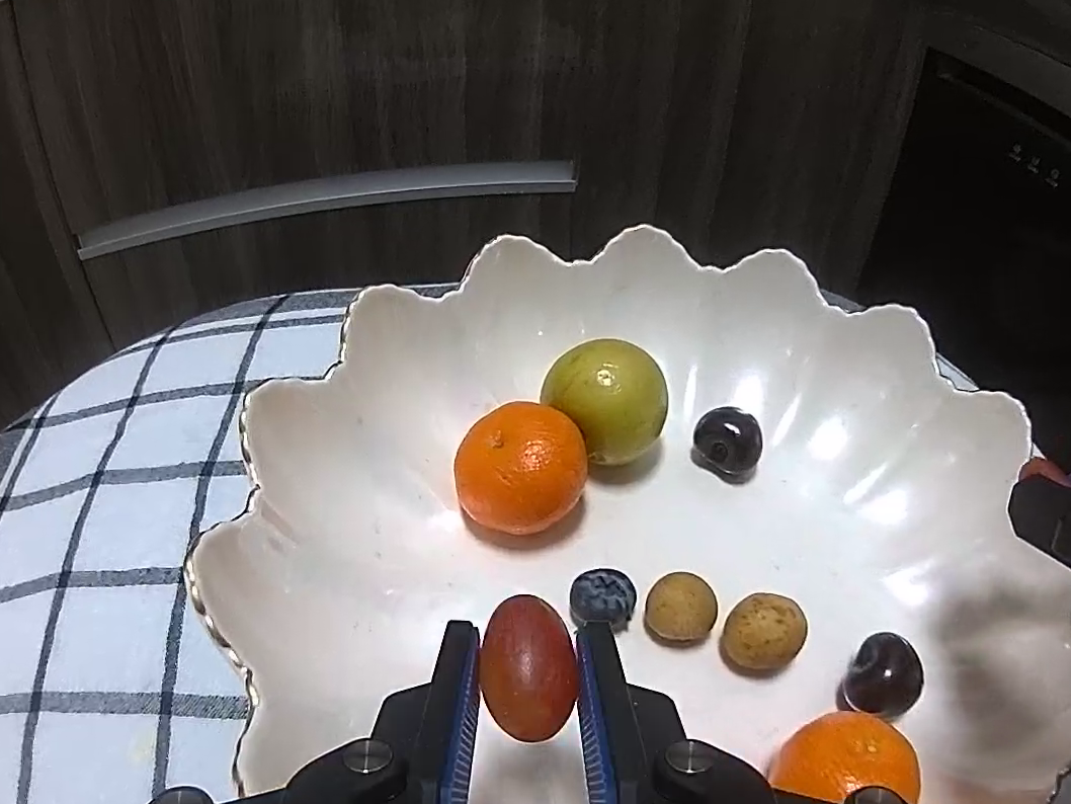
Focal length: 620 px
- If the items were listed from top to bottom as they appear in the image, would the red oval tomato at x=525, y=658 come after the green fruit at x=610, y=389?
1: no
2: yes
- 2
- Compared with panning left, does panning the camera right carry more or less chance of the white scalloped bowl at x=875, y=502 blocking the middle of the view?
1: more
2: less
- 1
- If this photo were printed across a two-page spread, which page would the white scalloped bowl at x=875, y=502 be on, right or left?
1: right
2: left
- 1
